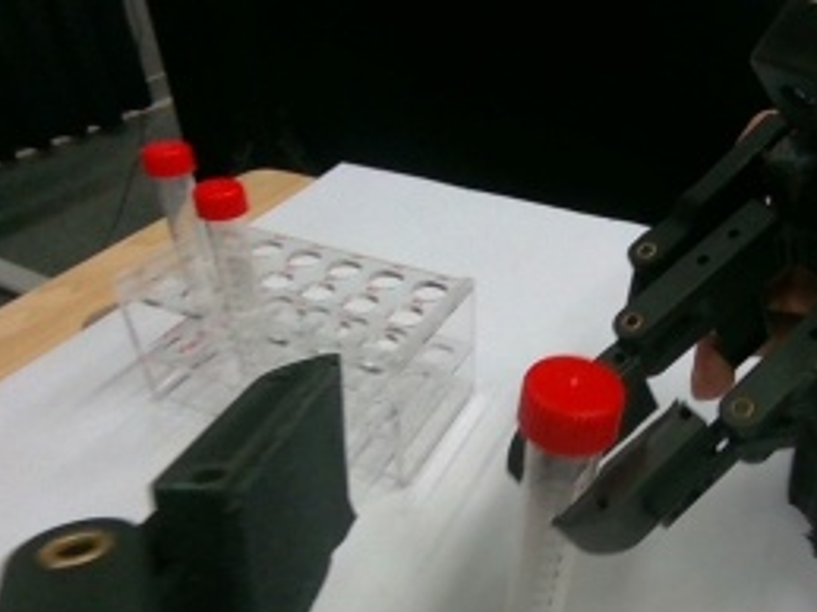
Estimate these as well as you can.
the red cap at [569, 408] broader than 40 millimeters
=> no
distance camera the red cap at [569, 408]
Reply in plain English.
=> The red cap at [569, 408] lies at roughly 13.9 centimeters from the camera.
